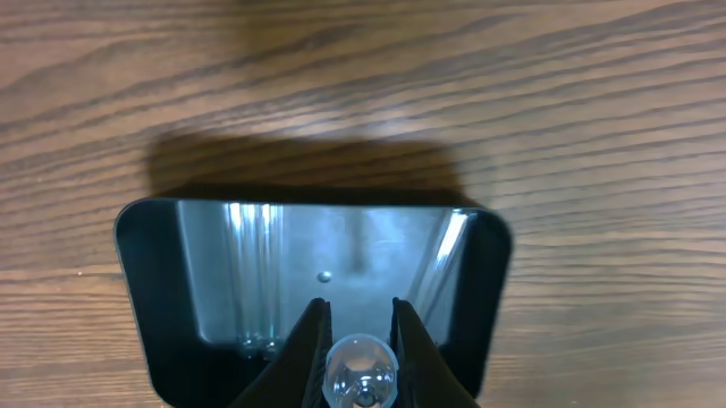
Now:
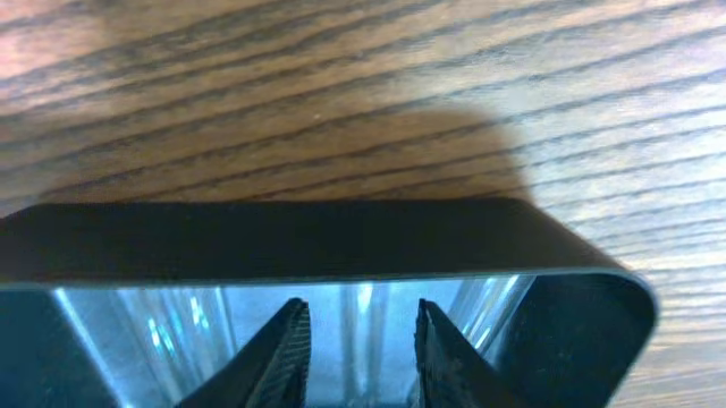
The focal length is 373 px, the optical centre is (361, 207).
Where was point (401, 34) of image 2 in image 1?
[389, 102]
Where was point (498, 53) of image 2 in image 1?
[438, 113]
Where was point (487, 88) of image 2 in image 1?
[434, 130]
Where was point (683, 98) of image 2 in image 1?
[540, 139]
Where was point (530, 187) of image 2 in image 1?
[462, 186]
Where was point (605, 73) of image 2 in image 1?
[495, 125]
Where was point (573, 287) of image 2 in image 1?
[484, 239]
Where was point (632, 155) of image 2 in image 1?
[519, 170]
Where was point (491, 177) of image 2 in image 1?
[440, 179]
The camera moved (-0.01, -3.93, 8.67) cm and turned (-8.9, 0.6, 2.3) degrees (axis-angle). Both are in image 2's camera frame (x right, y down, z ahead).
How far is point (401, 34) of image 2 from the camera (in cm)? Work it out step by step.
Same point in image 1: (389, 102)
Lens distortion: small
With the camera's turn undone = (389, 102) rotated by (8.9, -0.6, -2.3) degrees = (381, 35)
Disparity in x = 381 - 401 = -20 px
Pixels from centre = 381 - 361 = 20 px
Depth = (focal length × move right - pixels from centre × move ahead) / disparity = (373 × (-0.01) - 20 × 8.67) / (-20) = (-3.73 - 173.4) / (-20) = -177.13 / (-20) = 8.9 cm
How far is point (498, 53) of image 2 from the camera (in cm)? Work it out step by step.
Same point in image 1: (438, 113)
Lens distortion: small
With the camera's turn undone = (438, 113) rotated by (8.9, -0.6, -2.3) degrees = (433, 45)
Disparity in x = 433 - 498 = -65 px
Pixels from centre = 433 - 361 = 72 px
Depth = (focal length × move right - pixels from centre × move ahead) / disparity = (373 × (-0.01) - 72 × 8.67) / (-65) = (-3.73 - 624.24) / (-65) = -627.97 / (-65) = 9.7 cm
